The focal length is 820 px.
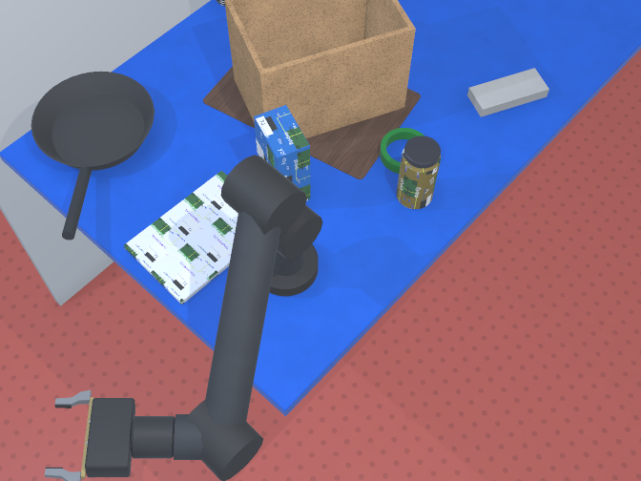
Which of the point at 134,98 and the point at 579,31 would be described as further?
the point at 579,31

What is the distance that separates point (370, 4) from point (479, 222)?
1.12 meters

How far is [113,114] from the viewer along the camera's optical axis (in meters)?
1.67

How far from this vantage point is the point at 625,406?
230.5 centimetres

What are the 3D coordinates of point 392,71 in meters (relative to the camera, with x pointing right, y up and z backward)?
(0.138, 0.324, -1.575)

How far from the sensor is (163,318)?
2438 mm

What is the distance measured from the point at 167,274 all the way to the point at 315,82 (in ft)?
1.45

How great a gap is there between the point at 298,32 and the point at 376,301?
58.5 cm

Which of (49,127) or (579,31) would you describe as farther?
(579,31)

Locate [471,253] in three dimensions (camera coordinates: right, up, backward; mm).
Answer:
(470, -40, -2557)

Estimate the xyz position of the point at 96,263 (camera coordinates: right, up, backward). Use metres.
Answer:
(-0.672, -0.070, -2.469)

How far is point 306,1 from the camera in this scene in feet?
5.27

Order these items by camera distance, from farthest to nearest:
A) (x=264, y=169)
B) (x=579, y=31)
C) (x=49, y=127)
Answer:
(x=579, y=31) > (x=49, y=127) > (x=264, y=169)

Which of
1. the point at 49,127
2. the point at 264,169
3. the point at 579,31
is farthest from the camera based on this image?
the point at 579,31

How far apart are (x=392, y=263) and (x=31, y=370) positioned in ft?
4.33

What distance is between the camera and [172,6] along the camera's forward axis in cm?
203.0

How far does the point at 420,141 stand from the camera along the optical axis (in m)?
1.46

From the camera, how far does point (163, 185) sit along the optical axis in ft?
5.21

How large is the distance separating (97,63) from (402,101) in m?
0.76

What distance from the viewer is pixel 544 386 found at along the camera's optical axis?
233.3 cm

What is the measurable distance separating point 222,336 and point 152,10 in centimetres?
106.0

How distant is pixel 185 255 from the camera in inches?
58.95

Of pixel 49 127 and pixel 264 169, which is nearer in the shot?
pixel 264 169
